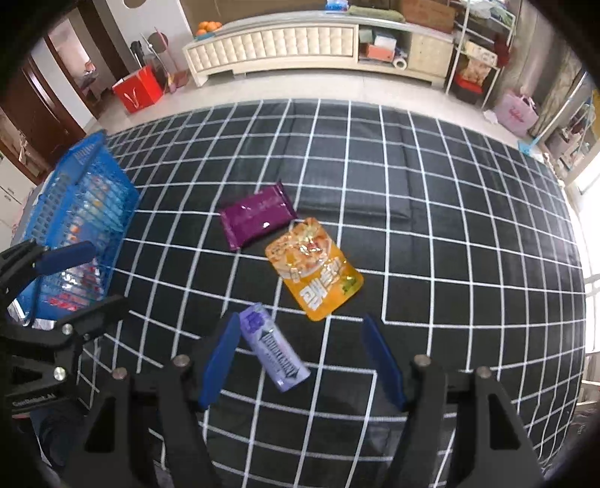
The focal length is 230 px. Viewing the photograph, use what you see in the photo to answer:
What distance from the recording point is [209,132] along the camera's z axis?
32.3 centimetres

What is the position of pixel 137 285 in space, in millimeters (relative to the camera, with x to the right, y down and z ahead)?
(-207, 40, 235)

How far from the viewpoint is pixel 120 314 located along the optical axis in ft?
0.344

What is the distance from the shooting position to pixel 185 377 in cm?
6.6

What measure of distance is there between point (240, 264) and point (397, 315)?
6.47 inches

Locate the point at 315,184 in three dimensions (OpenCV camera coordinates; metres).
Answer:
(0.017, -0.081, 0.259)

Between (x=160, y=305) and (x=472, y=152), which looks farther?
(x=472, y=152)

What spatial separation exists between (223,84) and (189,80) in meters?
0.529

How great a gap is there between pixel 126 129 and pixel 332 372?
68.1 centimetres

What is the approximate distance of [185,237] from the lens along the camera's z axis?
0.252m

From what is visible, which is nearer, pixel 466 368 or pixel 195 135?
pixel 466 368

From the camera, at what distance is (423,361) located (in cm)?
7.1

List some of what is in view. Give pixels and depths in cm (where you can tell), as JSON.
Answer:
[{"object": "blue basket", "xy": [81, 210]}, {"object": "red bag", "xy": [139, 90], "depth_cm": 112.6}, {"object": "pink bag", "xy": [516, 113]}, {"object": "purple pack", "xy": [257, 215], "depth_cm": 24.4}, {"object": "small lavender pack", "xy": [274, 347], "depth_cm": 18.0}, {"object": "orange pouch", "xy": [314, 268], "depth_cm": 22.0}]

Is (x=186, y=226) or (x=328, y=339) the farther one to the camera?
(x=186, y=226)

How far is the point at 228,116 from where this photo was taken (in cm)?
33.4

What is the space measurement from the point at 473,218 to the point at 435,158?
0.100 metres

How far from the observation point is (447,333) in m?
0.184

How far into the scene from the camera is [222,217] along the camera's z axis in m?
0.246
